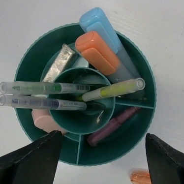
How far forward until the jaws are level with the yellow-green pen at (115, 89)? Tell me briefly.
Still 30 mm.
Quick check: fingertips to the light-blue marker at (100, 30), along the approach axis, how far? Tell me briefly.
78 mm in the pointing direction.
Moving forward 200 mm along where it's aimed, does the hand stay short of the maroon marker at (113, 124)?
No
